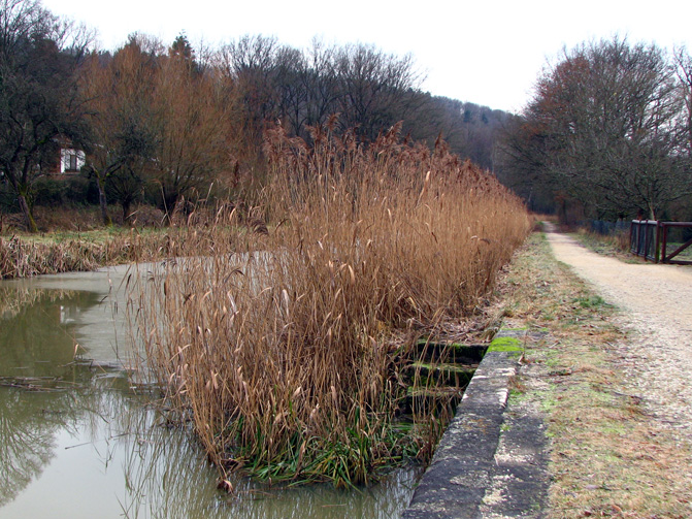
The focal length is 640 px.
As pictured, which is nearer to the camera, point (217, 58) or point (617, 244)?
point (617, 244)

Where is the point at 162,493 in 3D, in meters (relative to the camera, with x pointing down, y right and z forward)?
(1.25, -0.98, 3.33)

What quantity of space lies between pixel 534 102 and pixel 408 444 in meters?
32.3

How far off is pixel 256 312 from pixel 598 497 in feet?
7.58

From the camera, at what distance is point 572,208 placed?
113 ft

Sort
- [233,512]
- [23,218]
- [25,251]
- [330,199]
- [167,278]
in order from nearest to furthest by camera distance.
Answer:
[233,512] → [167,278] → [330,199] → [25,251] → [23,218]

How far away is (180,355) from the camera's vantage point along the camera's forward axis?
3.93 metres

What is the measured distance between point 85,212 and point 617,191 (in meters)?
17.2

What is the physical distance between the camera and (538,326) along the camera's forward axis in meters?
4.97

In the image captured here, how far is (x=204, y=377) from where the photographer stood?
12.3 feet

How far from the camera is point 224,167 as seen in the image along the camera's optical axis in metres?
20.4

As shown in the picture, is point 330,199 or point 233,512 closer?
point 233,512

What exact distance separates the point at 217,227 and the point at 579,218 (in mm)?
30056

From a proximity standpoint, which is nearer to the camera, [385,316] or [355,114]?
[385,316]

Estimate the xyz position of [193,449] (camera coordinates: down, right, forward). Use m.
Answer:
(1.15, -0.92, 3.79)

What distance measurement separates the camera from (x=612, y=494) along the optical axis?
2125 millimetres

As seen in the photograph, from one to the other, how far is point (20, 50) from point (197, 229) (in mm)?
24221

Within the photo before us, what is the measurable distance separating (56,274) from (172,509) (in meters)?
9.50

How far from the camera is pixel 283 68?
34.4 meters

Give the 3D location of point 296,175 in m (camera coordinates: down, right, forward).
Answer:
(-0.61, -0.36, 4.67)

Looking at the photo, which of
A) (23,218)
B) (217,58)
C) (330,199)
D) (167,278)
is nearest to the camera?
(167,278)

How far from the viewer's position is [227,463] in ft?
11.6

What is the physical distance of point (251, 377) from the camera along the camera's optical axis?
3.69m
